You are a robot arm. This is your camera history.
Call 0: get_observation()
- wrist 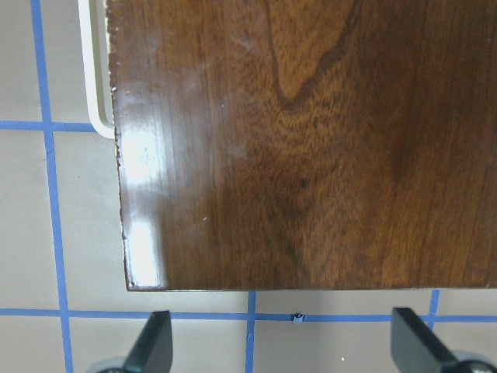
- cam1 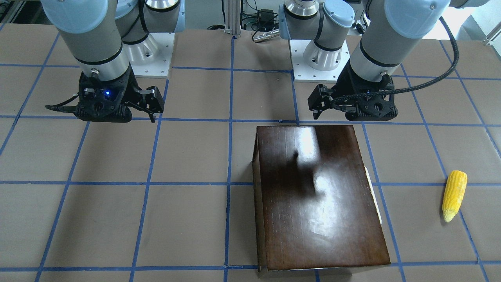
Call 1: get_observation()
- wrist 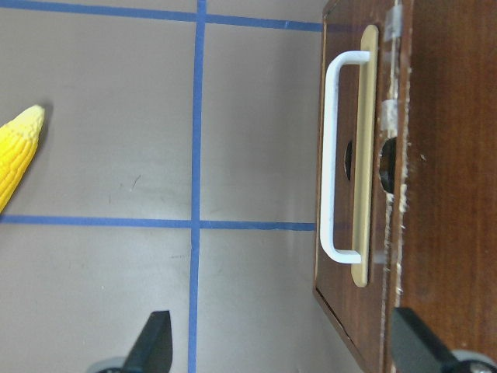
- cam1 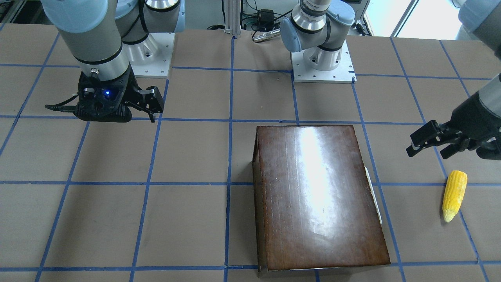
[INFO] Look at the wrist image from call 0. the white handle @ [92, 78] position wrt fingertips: 4.9 inches left, 4.9 inches up, 4.3 inches forward
